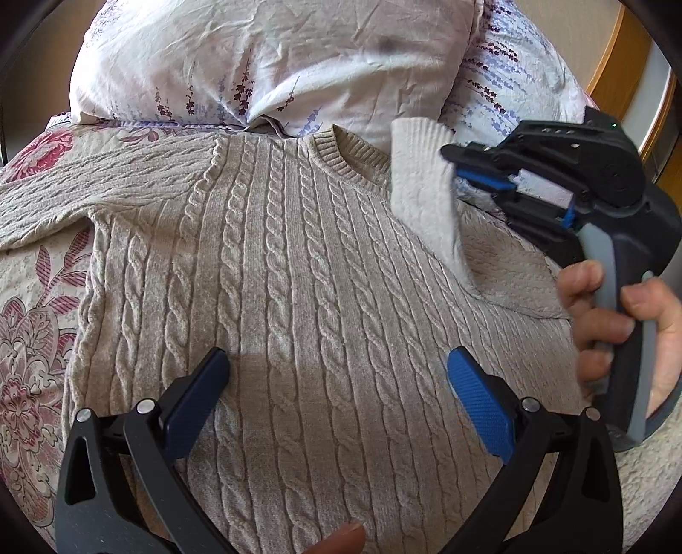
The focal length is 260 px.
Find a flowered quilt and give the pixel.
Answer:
[30, 341]

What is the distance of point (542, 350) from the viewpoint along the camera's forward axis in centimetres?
21.1

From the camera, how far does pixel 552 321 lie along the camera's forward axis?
253 mm

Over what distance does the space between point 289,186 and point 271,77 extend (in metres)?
0.127

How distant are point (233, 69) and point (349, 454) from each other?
32.5 cm

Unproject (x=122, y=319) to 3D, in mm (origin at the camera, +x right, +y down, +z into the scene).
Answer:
(-102, 19, 90)

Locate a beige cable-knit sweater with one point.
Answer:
(299, 273)

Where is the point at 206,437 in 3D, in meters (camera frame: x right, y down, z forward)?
(-0.054, 0.064, 0.081)

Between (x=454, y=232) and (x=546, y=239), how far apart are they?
0.080m

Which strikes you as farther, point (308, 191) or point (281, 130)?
point (281, 130)

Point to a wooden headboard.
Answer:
[614, 81]

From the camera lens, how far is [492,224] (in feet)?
1.220

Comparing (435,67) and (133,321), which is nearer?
(133,321)

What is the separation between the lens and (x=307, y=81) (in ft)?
0.678

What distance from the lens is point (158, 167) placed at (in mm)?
171

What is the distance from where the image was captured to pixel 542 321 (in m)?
0.246

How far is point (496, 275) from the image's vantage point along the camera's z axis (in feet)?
0.841

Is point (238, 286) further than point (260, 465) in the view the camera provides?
Yes

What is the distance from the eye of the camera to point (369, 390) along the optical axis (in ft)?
0.401

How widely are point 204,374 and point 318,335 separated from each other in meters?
0.063
